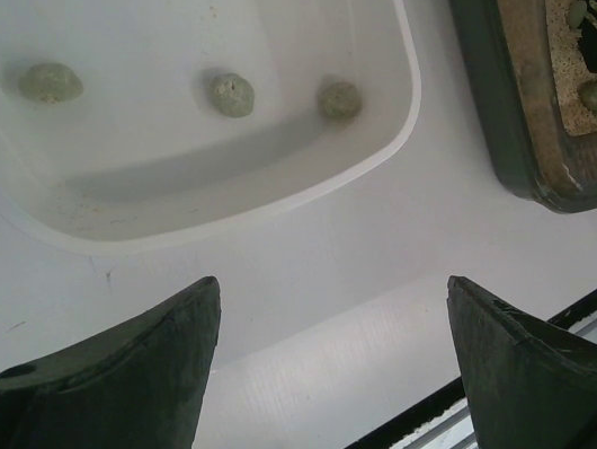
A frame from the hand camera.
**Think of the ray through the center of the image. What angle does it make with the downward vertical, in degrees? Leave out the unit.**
22

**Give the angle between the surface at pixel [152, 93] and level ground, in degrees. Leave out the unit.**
1

